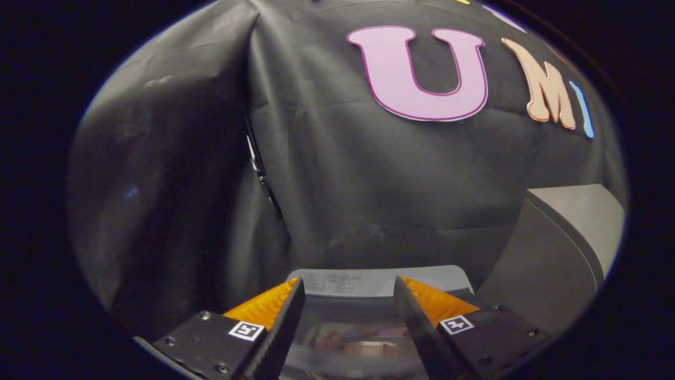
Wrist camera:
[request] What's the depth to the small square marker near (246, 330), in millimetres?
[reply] 57 millimetres
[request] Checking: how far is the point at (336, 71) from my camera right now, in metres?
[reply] 0.355 metres
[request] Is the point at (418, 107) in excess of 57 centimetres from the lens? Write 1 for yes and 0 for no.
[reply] 0
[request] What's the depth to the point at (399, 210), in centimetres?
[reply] 45.3 centimetres
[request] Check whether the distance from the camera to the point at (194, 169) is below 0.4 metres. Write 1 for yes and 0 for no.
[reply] 1
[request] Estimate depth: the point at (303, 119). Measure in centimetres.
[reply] 39.3 centimetres
